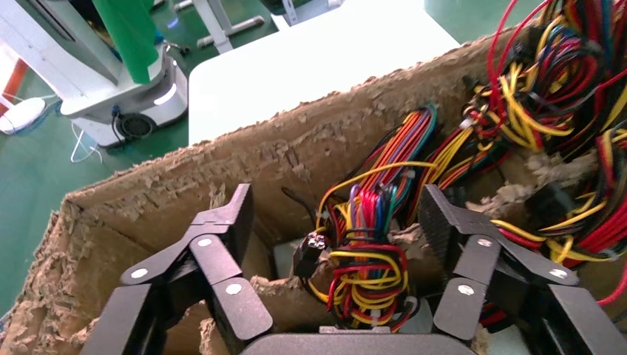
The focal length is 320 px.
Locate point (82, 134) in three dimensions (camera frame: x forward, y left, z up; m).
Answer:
(2.111, 1.539, 0.305)

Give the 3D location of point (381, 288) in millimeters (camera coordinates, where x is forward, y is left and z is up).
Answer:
(167, -34, -56)

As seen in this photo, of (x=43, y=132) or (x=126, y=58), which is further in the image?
(x=43, y=132)

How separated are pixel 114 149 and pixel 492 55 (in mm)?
2177

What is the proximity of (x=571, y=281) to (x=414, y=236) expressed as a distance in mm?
89

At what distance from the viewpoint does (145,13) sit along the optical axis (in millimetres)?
1313

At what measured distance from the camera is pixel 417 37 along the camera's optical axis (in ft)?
2.145

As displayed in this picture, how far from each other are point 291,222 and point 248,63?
2.068ft

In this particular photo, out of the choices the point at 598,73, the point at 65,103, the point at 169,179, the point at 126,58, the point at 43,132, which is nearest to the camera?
the point at 598,73

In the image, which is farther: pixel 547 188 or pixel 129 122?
pixel 129 122

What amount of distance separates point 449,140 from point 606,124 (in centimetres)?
8.2

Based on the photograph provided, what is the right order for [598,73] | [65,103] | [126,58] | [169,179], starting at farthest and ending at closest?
[65,103]
[126,58]
[169,179]
[598,73]

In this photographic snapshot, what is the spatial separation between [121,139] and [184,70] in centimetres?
66.1

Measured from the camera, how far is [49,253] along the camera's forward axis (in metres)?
0.184

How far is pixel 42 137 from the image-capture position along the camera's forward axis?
86.62 inches

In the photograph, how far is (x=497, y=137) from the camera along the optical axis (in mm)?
183

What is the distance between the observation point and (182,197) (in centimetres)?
23.1

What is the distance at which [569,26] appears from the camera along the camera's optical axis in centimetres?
16.5

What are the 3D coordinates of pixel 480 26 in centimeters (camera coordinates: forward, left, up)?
(160.7, -82.8, 77.8)

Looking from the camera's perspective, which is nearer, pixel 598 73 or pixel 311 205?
pixel 598 73

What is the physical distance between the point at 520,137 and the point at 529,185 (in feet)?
0.088

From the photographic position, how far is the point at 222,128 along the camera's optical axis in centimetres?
68.8

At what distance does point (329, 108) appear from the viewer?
210mm
